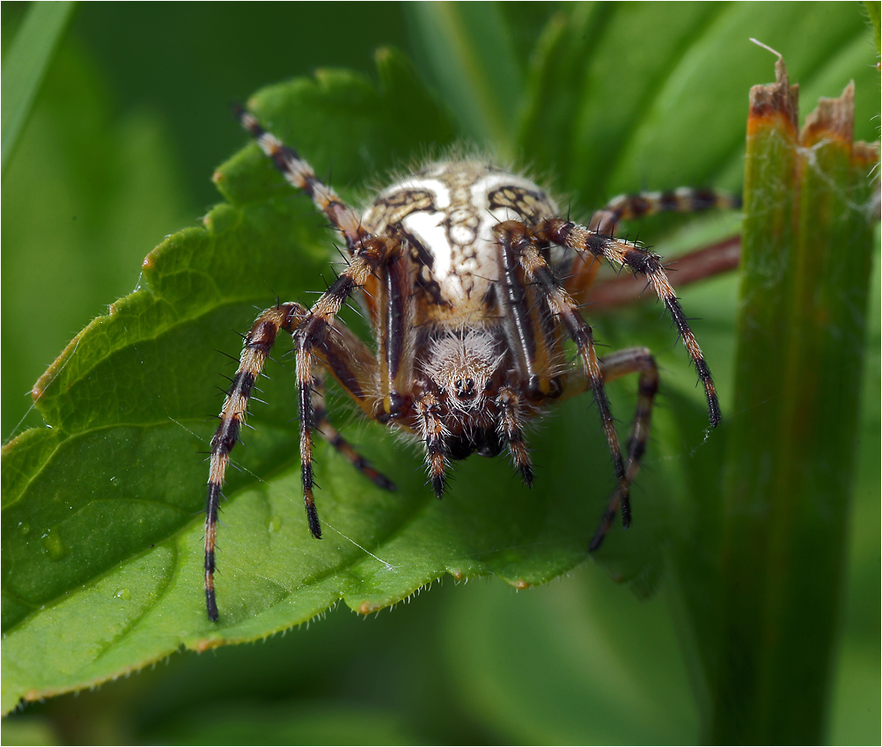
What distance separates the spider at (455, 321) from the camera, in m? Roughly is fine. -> around 0.05 metres
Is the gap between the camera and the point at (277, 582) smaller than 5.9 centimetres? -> yes
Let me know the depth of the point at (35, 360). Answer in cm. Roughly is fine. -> around 6 centimetres
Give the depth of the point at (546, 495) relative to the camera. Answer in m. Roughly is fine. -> around 0.05 metres
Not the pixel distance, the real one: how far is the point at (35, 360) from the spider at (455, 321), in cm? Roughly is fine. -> around 2 centimetres
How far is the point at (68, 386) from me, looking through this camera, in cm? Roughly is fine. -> around 4 centimetres
